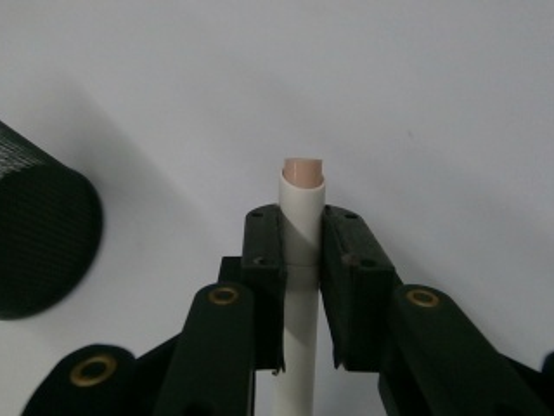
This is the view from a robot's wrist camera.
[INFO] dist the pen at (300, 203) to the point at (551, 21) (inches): 7.3
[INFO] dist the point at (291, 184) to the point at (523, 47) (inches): 6.5
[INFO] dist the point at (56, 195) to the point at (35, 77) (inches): 4.2
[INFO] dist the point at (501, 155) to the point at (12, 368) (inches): 9.6
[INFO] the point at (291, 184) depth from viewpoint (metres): 0.092
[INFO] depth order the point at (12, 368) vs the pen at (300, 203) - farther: point at (12, 368)
